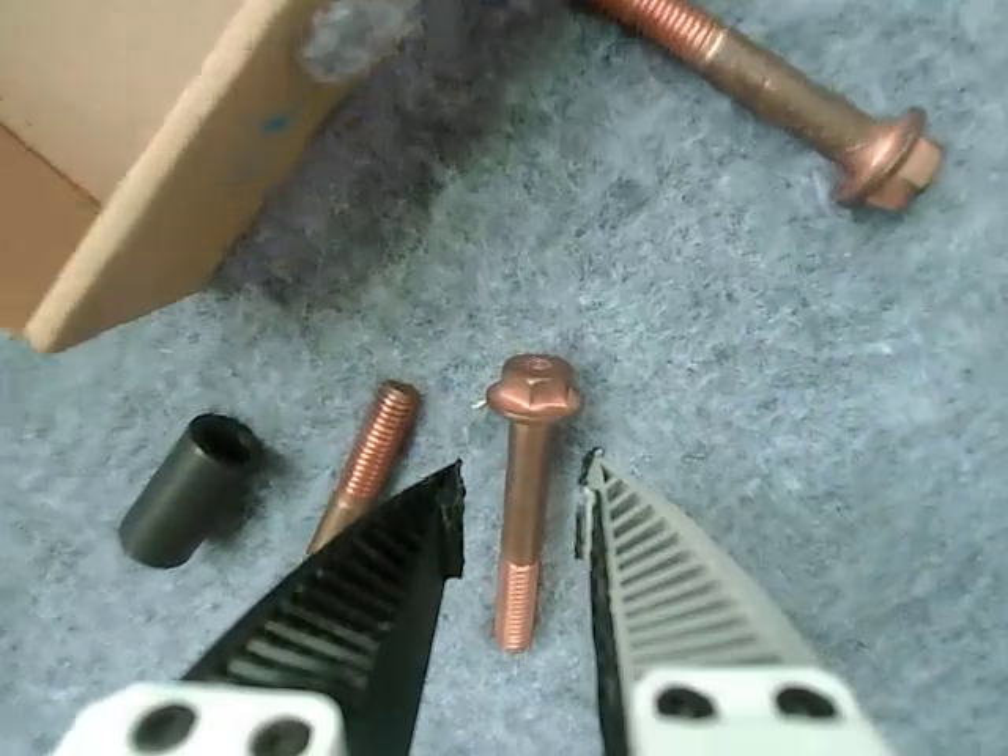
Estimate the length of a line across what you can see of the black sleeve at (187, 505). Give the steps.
Actual span: about 3.8 cm
Edges: (146, 565), (244, 424)
Span in the image = sqrt((244 - 146)^2 + (565 - 424)^2) = 172 px
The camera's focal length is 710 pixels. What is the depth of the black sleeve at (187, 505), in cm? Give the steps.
Distance from the camera = focal length * actual span / span in the image = 710 * 3.8 / 172 = 15.7 cm
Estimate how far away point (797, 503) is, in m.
0.161
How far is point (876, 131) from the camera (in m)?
0.128
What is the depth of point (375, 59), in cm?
10.7
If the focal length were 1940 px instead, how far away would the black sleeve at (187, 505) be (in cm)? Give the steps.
Distance from the camera = focal length * actual span / span in the image = 1940 * 3.8 / 172 = 42.9 cm
